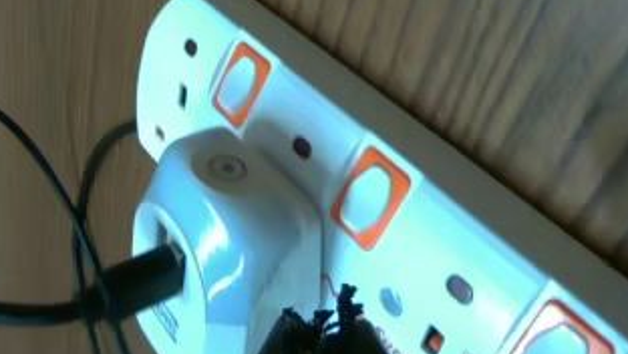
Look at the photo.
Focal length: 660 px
How far back from the lens is the point at 31,342?

53.0 cm

Give the 3D distance separating the point at 13,346 and the point at 107,125.

34.5 cm

Seen from the camera, which is farther off, the point at 210,57 or the point at 618,73?

The point at 210,57

The point at 178,89 is how far from the point at 31,342?

39.6 cm

Compute the depth of the point at 107,125 in camera coordinates.

32.4 cm

Depth of the point at 13,346 from the viewer?

58.1 cm

